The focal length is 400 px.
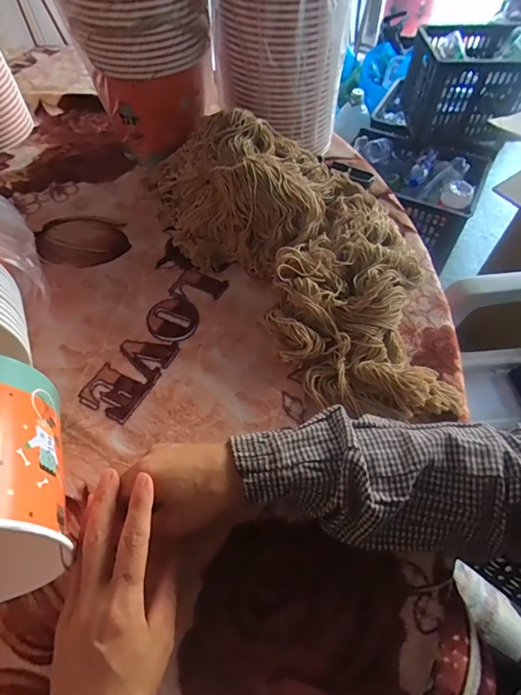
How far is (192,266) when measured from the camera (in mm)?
491

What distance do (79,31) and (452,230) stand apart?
1.163m

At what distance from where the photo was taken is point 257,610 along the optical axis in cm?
30.4

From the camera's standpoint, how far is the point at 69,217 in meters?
0.549

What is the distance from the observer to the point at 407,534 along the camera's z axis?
0.300m

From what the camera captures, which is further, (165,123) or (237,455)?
(165,123)

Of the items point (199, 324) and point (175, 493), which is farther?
point (199, 324)

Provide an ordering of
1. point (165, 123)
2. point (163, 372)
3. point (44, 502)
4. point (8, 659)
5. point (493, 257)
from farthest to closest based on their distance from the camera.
point (493, 257)
point (165, 123)
point (163, 372)
point (8, 659)
point (44, 502)

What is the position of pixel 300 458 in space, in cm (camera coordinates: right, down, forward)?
(3.0, 8.3, 29.9)

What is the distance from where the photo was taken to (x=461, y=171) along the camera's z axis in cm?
131.0

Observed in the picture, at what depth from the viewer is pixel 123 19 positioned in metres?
0.436

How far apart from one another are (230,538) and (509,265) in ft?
3.170

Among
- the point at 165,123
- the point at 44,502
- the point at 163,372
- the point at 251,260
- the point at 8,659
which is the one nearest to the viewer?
the point at 44,502

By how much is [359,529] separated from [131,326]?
31.0cm

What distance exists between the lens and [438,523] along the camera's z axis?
0.297 m

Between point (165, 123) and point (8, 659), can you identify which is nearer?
point (8, 659)

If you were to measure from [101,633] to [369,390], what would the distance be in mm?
287

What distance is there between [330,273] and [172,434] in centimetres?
23.2

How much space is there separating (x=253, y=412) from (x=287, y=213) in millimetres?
223

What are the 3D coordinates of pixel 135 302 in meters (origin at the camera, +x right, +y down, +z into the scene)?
(-0.146, -0.052, 0.469)

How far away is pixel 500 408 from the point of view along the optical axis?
74.3 centimetres

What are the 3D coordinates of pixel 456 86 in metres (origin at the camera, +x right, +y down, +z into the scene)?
(0.604, -0.804, 1.237)

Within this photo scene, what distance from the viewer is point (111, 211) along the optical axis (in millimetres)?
553
